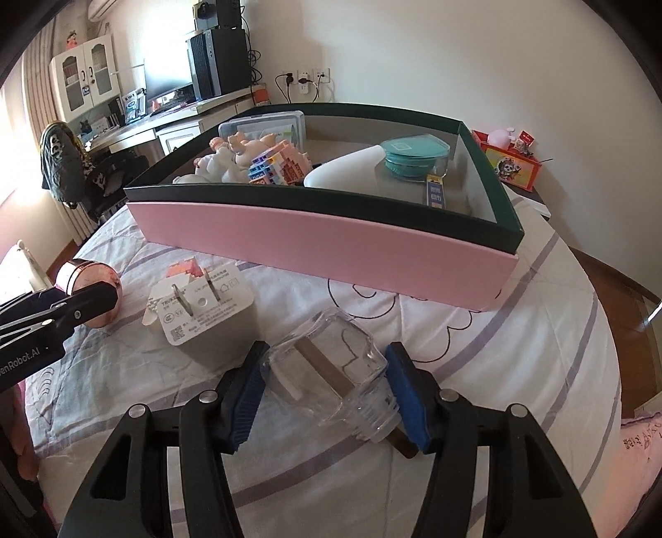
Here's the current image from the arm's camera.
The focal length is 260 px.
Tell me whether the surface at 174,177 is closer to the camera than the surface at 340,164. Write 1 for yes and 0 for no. 0
